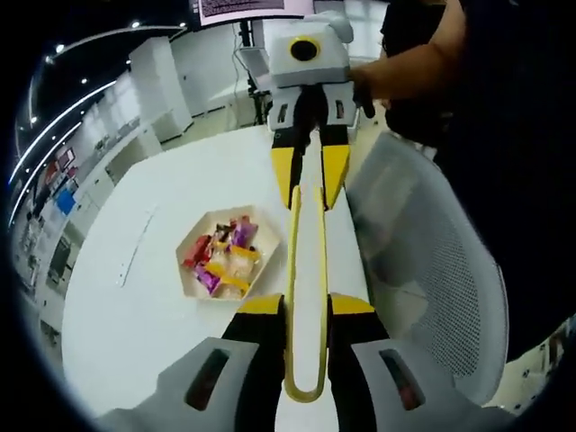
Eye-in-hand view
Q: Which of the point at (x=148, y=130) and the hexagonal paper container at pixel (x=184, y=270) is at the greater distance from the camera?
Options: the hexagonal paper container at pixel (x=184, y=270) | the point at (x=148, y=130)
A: the point at (x=148, y=130)
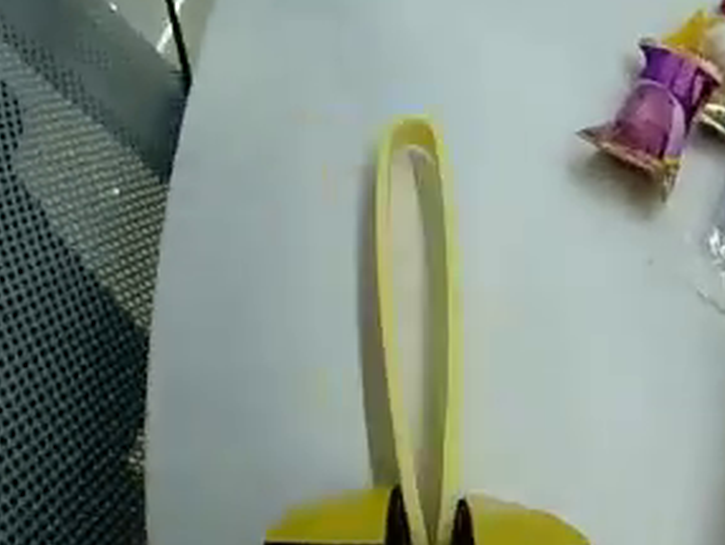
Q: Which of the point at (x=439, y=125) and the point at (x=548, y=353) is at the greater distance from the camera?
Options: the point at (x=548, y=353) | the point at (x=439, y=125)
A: the point at (x=439, y=125)
